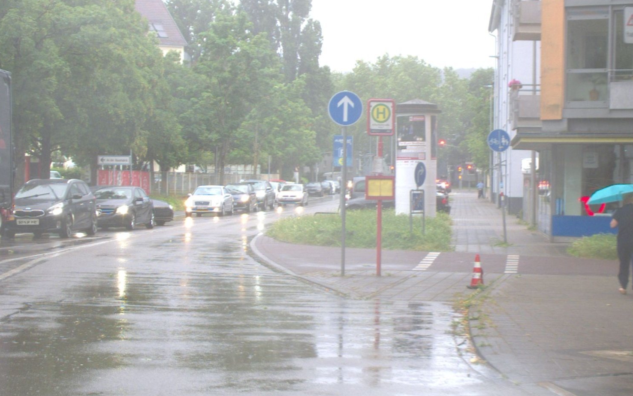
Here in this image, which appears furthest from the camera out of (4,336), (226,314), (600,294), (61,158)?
(61,158)

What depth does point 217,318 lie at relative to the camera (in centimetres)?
2485

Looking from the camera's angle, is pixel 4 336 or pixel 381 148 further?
pixel 381 148

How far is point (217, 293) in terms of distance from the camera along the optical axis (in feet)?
81.6

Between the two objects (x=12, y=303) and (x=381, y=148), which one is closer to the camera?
(x=12, y=303)

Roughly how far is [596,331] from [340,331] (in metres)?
9.39

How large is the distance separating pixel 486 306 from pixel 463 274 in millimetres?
7649

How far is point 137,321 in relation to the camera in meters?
65.7

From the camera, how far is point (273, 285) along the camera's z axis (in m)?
25.0

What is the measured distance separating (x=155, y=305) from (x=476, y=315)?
48704mm

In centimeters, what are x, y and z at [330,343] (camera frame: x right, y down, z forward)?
(23, 245, 2483)

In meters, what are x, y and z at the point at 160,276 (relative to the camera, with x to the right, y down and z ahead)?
(-2.65, 1.32, 24.96)

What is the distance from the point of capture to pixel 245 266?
25.1 m

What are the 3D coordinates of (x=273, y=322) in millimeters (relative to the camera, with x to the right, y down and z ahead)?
(-721, 2089, 24853)

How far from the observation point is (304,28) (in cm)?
2492

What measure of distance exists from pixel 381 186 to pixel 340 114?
163cm

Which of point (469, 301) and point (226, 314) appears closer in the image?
point (469, 301)

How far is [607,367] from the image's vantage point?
12986 millimetres

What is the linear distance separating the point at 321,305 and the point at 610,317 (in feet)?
26.1

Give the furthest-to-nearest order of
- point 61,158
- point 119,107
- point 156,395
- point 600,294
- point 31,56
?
point 61,158
point 119,107
point 31,56
point 600,294
point 156,395

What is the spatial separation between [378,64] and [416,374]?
17.3 ft

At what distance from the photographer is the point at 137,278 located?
2594 inches

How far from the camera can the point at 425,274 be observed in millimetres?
26453
